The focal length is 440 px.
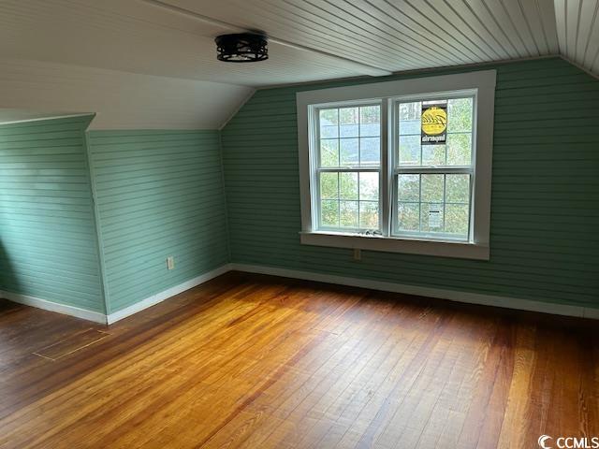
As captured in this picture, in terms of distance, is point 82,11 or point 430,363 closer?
point 82,11

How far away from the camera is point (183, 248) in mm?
4738

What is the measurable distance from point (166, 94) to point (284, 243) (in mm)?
2050

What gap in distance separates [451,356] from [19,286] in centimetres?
423

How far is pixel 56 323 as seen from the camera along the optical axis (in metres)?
4.00

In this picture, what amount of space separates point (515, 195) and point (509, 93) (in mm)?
851

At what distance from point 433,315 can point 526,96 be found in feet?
6.48

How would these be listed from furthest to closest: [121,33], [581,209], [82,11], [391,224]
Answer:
[391,224]
[581,209]
[121,33]
[82,11]

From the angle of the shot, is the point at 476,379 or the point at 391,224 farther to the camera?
the point at 391,224

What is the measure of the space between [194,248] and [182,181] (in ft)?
2.50

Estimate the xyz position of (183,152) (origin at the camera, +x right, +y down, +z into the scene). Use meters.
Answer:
(-1.24, -0.78, 4.68)

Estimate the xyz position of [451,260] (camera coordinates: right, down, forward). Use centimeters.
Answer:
(142, 34, 409)

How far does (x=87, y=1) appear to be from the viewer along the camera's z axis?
170 cm

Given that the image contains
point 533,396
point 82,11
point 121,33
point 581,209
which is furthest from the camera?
point 581,209

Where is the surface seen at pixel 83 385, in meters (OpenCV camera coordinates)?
(-1.46, 1.09, 2.96)

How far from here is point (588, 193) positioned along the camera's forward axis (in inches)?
137

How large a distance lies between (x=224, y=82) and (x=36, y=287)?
2.78 meters

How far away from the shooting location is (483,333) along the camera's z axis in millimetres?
3441

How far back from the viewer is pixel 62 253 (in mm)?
4082

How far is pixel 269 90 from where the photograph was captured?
4750 millimetres

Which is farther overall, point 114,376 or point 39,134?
point 39,134

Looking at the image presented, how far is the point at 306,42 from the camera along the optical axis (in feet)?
8.46

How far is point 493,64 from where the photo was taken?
3623 millimetres
